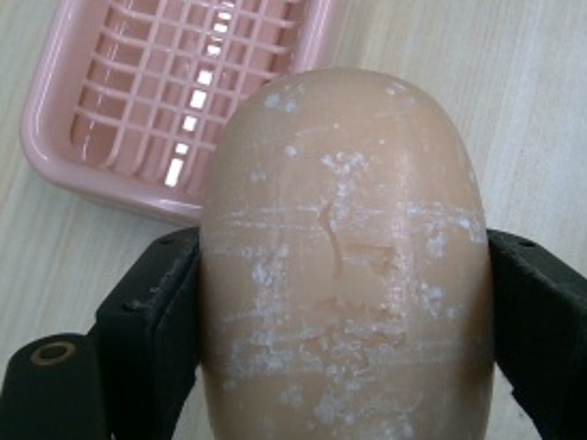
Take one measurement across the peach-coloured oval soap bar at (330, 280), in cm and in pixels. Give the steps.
Physical size ≈ 5.1 cm
Opposite edges: (201, 284), (488, 276)
Size in pixels = √((488 - 201)² + (284 - 276)²) = 287 px
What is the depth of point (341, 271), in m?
0.07
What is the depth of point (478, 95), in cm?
17.3
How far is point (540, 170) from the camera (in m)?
0.17
